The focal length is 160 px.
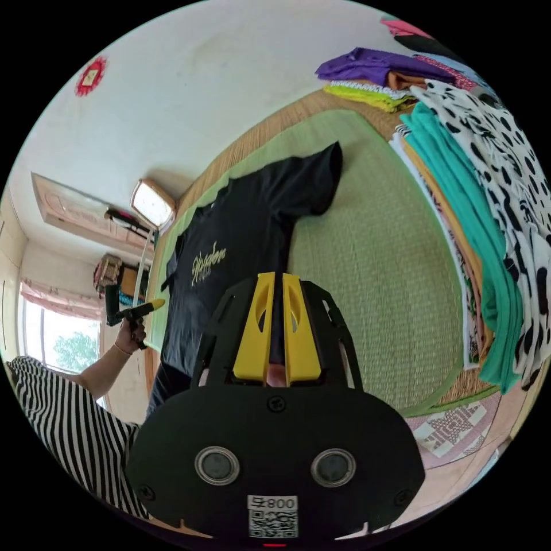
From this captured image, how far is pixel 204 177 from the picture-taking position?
0.72 metres

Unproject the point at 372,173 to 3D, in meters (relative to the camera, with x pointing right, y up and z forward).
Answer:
(0.161, 0.179, 0.210)

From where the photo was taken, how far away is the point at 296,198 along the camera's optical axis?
0.945 ft

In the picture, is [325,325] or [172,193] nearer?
[325,325]

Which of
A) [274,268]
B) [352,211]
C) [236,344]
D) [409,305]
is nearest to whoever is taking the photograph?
[236,344]

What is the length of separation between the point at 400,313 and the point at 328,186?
236 millimetres

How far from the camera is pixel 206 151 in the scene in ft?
2.14

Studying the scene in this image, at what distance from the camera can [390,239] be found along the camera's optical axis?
0.18m

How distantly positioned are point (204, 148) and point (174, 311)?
32.34 inches

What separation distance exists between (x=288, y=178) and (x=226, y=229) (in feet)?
0.70

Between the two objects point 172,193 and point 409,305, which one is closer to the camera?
point 409,305

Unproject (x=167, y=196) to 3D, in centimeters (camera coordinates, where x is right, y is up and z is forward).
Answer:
(-70.6, 53.6, 81.9)

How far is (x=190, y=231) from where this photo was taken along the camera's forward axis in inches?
24.01

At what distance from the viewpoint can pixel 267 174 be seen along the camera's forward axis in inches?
14.19

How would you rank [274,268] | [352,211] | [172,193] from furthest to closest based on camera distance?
[172,193] → [274,268] → [352,211]

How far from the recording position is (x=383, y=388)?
0.454 feet

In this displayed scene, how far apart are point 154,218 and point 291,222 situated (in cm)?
122.7

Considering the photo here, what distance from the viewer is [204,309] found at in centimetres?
39.8

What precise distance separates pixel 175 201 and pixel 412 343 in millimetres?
1290

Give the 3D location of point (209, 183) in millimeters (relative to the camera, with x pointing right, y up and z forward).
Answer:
(-312, 443, 633)

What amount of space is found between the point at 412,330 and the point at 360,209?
18.3cm

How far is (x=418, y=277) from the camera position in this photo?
0.15 metres

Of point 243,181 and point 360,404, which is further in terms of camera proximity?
point 243,181
